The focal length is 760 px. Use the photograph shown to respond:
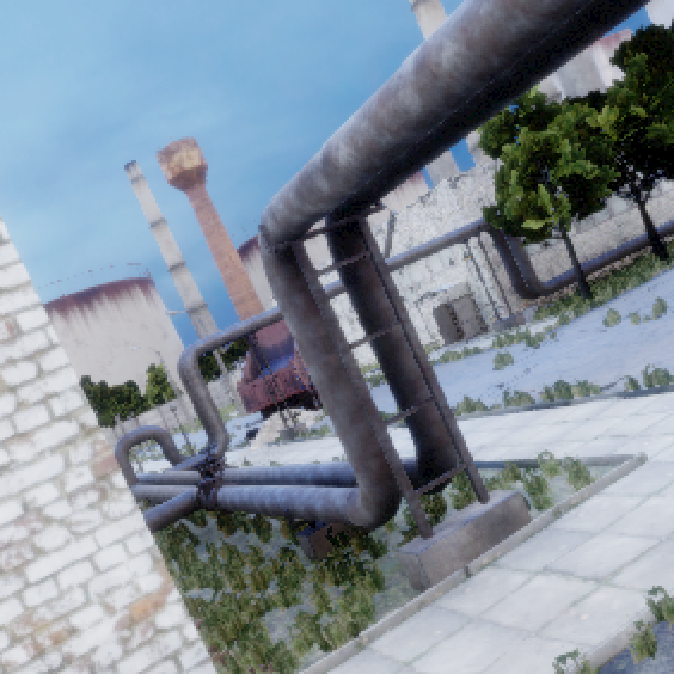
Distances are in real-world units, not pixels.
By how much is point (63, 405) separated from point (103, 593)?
2.16m

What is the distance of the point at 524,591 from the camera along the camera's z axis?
8.55 metres

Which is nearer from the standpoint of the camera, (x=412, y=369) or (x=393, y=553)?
(x=412, y=369)

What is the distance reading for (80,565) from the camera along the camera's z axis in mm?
8178

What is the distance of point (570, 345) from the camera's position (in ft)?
80.9

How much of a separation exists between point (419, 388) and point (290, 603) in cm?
388

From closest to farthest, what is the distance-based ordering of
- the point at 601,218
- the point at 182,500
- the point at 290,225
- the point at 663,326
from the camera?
the point at 290,225 → the point at 182,500 → the point at 663,326 → the point at 601,218

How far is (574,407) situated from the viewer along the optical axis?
16.2 metres

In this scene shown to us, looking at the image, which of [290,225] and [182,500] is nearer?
[290,225]

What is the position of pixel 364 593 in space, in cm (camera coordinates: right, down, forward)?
(34, 332, 957)

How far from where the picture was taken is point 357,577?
10204 millimetres

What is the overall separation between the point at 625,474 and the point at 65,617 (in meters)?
7.66

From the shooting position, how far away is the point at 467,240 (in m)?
37.4

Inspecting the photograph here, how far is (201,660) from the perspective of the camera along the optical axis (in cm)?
852

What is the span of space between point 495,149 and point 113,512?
28986 mm

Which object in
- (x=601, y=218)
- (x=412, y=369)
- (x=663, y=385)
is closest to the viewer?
(x=412, y=369)

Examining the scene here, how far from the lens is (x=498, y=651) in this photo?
24.5 feet

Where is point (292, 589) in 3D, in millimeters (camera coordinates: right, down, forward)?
(-722, 4050, 11859)

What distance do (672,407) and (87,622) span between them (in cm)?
1002

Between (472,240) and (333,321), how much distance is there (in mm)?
30330

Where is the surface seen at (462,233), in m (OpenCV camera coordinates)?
(5.68, -4.60, 36.04)

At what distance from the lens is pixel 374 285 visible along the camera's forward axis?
34.5 ft
